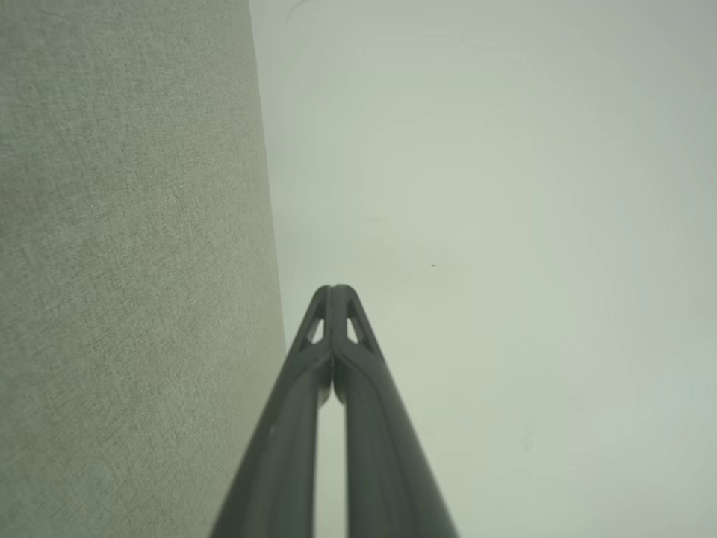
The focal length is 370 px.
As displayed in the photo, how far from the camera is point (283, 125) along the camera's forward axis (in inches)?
21.41

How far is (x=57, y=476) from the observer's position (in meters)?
0.123

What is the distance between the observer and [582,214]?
59.4 cm

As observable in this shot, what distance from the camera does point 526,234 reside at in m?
0.611

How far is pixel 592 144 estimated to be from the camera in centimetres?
54.8

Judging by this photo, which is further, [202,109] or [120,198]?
[202,109]

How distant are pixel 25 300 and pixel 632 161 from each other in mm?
705

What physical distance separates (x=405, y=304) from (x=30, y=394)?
23.49 inches

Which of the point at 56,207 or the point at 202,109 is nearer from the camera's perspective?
the point at 56,207

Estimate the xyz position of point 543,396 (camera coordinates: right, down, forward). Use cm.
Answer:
(36.7, 25.4, 75.4)

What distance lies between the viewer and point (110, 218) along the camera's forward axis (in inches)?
5.45

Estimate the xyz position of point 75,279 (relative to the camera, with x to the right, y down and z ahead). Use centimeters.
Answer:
(-10.4, 0.4, 12.3)

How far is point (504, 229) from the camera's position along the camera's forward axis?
1.992ft

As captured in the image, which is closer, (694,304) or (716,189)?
(716,189)

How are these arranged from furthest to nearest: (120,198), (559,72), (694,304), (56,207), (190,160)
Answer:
(694,304), (559,72), (190,160), (120,198), (56,207)

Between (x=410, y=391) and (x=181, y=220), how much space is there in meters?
0.664

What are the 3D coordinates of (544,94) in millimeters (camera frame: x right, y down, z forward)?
(263, -248, 521)

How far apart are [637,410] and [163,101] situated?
37.75 inches

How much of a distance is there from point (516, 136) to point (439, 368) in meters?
0.442

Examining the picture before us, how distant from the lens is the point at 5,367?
0.333 ft

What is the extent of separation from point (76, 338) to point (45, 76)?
93 mm

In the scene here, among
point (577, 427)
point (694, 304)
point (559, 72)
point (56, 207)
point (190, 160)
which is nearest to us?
point (56, 207)

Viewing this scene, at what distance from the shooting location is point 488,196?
0.585m
